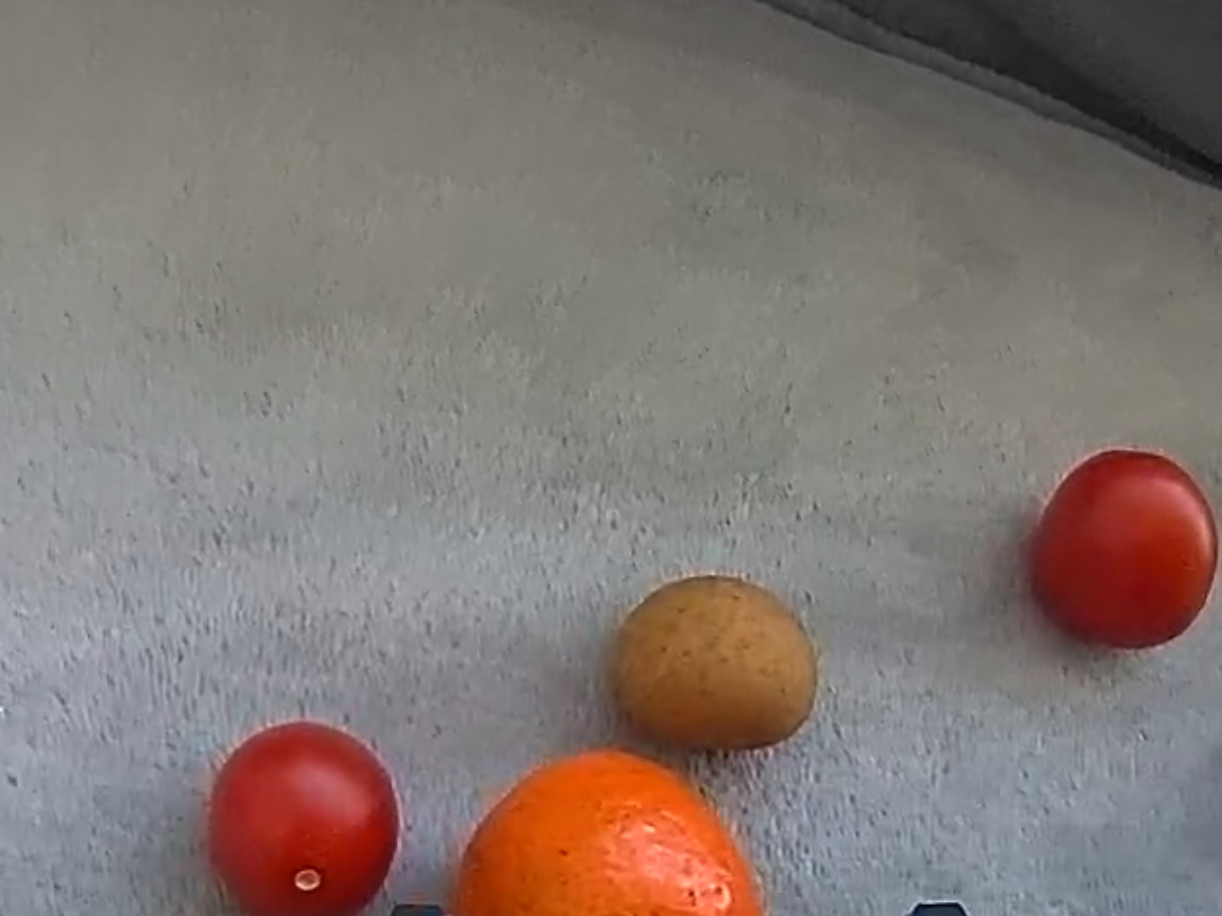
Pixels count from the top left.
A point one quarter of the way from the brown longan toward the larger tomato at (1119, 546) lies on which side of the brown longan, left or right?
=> right
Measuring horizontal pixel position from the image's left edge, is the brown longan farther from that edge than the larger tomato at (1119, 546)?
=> no
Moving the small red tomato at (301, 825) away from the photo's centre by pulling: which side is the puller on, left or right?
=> left
